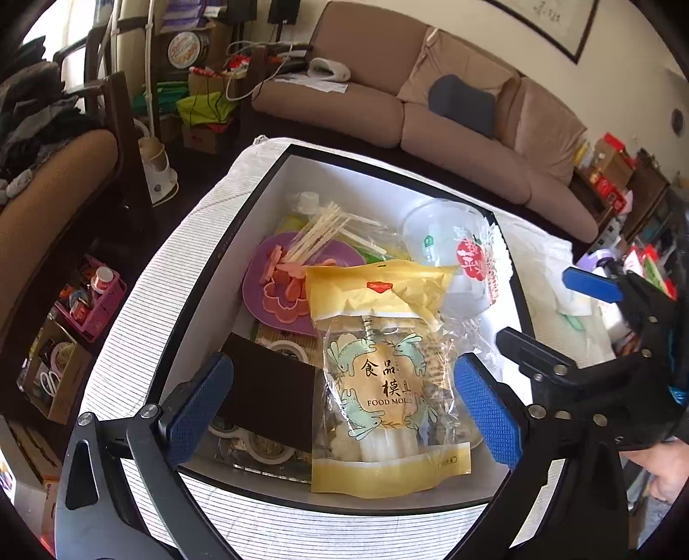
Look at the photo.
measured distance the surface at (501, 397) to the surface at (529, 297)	450 millimetres
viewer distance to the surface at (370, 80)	1110 millimetres
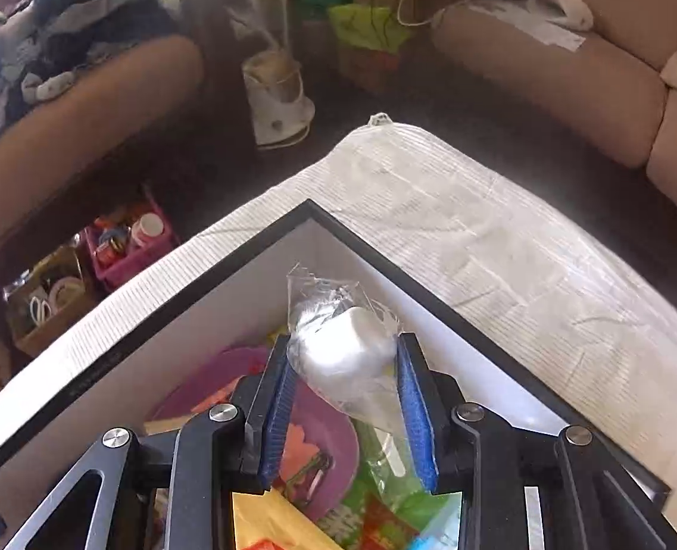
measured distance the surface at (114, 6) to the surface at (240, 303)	749 millimetres
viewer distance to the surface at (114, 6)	494 millimetres
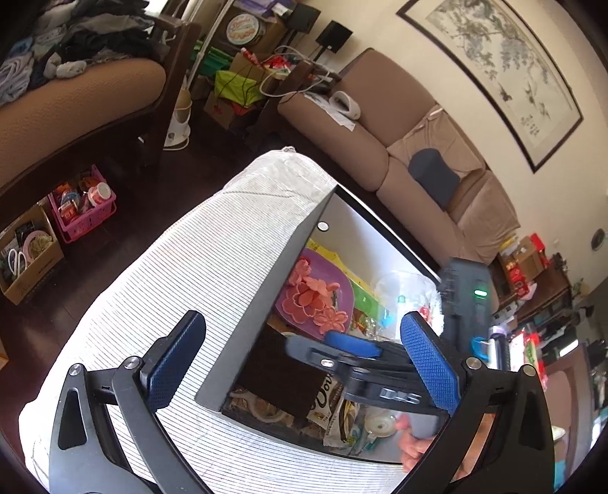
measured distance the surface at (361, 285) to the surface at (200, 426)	350 millimetres
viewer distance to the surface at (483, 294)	122 millimetres
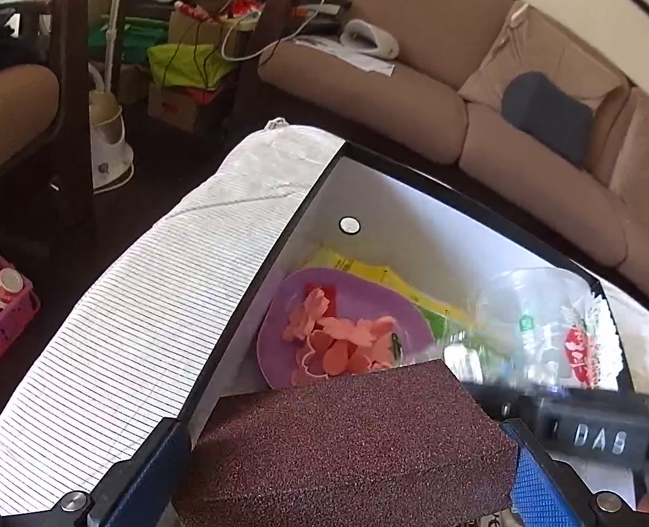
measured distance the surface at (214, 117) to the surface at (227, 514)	1310 millimetres
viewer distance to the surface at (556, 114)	1087 millimetres
